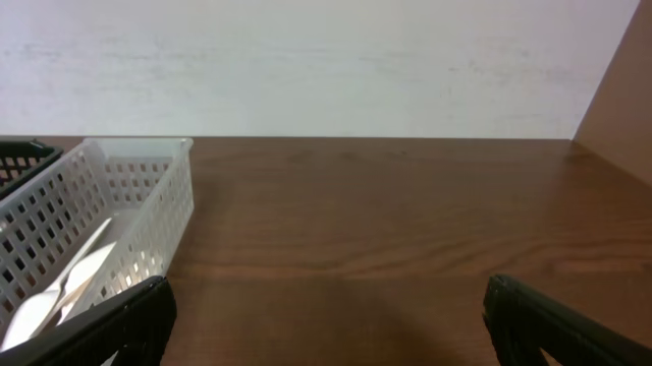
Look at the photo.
Prompt: teleop check: sideways distance from claw to the white spoon at (x=35, y=308) (cm)?
Response: left 23.6 cm

Prompt: How far should I advance the hand so its fingertips are level with the white spoon at (x=35, y=308) (cm)?
Response: 12.7 cm

Prompt: Vertically, in the tool's frame, how far is it from the tool tip's line to the white spoon at (x=35, y=308) (cm)?
Response: down 13.4 cm

